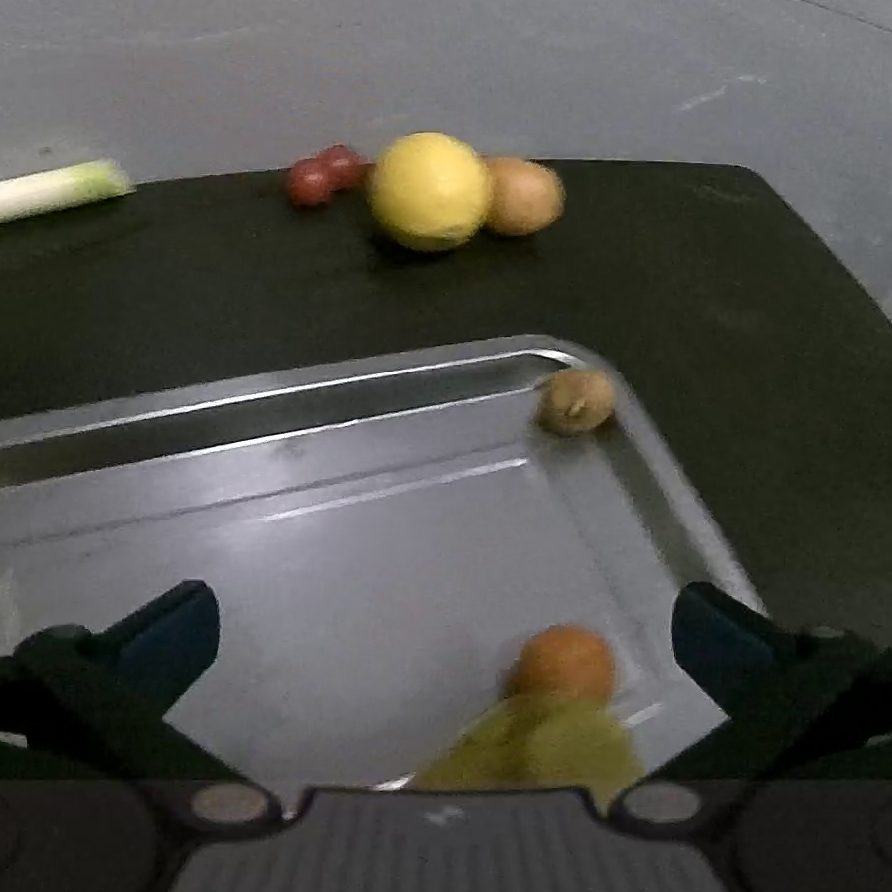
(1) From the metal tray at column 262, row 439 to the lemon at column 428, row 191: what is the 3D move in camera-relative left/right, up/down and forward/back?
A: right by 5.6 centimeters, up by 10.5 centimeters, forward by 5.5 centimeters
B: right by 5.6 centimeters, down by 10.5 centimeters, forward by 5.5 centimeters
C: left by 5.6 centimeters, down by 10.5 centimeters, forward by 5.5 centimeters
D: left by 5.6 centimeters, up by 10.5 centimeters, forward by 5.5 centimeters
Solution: A
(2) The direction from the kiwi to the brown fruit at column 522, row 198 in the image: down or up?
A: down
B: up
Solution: B
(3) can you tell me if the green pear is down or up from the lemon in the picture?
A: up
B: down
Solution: B
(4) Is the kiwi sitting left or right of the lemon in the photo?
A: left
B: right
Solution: B
